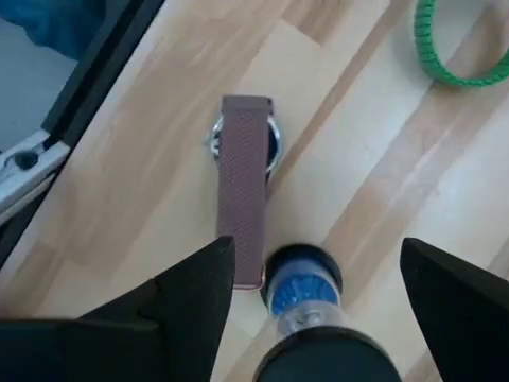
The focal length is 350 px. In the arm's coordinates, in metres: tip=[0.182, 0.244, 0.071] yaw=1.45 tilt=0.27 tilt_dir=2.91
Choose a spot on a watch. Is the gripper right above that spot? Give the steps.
Watch: at (244, 181)
Where the gripper would land: (301, 211)
Offset right in the picture ≈ -0.029 m
Offset up in the picture ≈ 0.018 m
Picture right, in the arm's axes = (cos(yaw), sin(yaw)) = (cos(1.45), sin(1.45)) = (0.121, 0.993)
Picture up, in the arm's axes = (-sin(yaw), cos(yaw)) = (-0.993, 0.121)
Move = offset right × picture right + offset up × picture up = -0.029 × (0.121, 0.993) + 0.018 × (-0.993, 0.121) = (-0.021, -0.027) m
New position = tip + move = (0.182, 0.244) + (-0.021, -0.027) = (0.161, 0.217) m
Distance to move = √((-0.021)² + (-0.027)²) = 0.034 m
Lined up (within 0.02 m)? 0.034 ≥ 0.02, so no
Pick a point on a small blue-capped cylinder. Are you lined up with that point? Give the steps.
Small blue-capped cylinder: at (302, 285)
Where the gripper would land: (301, 211)
Offset right in the picture ≈ -0.002 m
Offset up in the picture ≈ -0.027 m
Picture right, in the arm's axes = (cos(yaw), sin(yaw)) = (cos(1.45), sin(1.45)) = (0.121, 0.993)
Picture up, in the arm's axes = (-sin(yaw), cos(yaw)) = (-0.993, 0.121)
Move = offset right × picture right + offset up × picture up = -0.002 × (0.121, 0.993) + (-0.027) × (-0.993, 0.121) = (0.027, -0.005) m
New position = tip + move = (0.182, 0.244) + (0.027, -0.005) = (0.209, 0.239) m
Distance to move = √(0.027² + (-0.005)²) = 0.027 m
Lined up (within 0.02 m)? 0.027 ≥ 0.02, so no
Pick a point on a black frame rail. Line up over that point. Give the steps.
Black frame rail: at (85, 106)
Where the gripper would land: (301, 211)
Offset right in the picture ≈ -0.116 m
Offset up in the picture ≈ 0.056 m
Picture right, in the arm's axes = (cos(yaw), sin(yaw)) = (cos(1.45), sin(1.45)) = (0.121, 0.993)
Picture up, in the arm's axes = (-sin(yaw), cos(yaw)) = (-0.993, 0.121)
Move = offset right × picture right + offset up × picture up = -0.116 × (0.121, 0.993) + 0.056 × (-0.993, 0.121) = (-0.070, -0.108) m
New position = tip + move = (0.182, 0.244) + (-0.070, -0.108) = (0.112, 0.136) m
Distance to move = √((-0.070)² + (-0.108)²) = 0.129 m
Lined up to begin with (within 0.02 m)? 0.129 ≥ 0.02, so no
